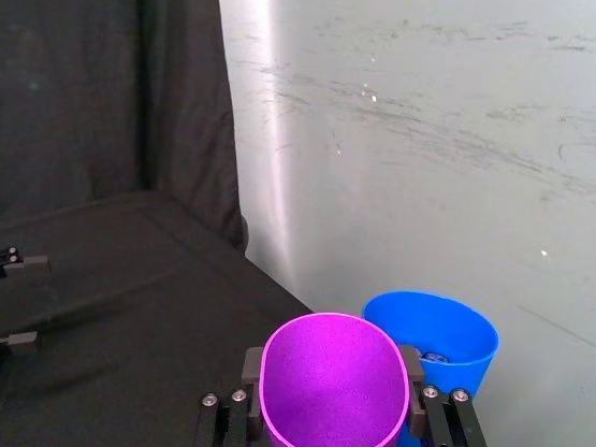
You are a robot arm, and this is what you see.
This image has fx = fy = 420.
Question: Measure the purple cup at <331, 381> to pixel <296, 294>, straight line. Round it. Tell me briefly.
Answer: It's about 0.97m.

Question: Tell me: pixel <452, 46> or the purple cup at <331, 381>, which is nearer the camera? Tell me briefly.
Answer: The purple cup at <331, 381> is nearer the lens.

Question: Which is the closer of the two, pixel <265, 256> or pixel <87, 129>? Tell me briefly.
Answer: Going with pixel <87, 129>.

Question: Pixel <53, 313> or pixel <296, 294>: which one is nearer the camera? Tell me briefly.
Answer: Looks like pixel <53, 313>.

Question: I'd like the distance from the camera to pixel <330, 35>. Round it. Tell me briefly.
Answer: Estimated at 0.74m.

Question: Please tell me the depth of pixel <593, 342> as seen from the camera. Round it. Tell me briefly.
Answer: 0.50m from the camera.

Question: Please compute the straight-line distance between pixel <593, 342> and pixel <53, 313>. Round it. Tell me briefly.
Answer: Around 0.64m.

